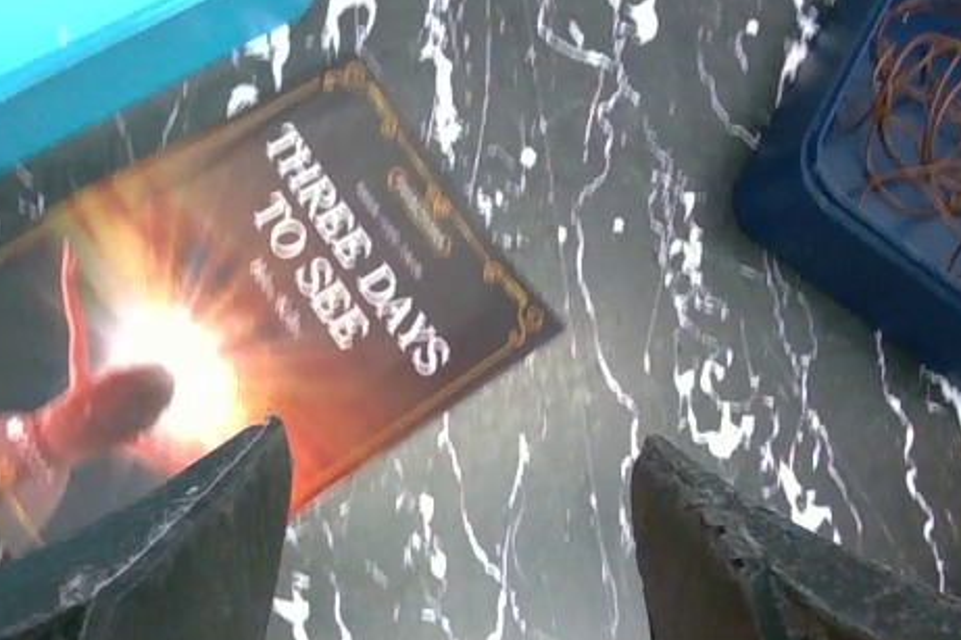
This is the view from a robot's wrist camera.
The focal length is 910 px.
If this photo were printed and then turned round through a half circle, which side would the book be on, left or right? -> right
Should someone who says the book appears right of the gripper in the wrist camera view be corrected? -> yes
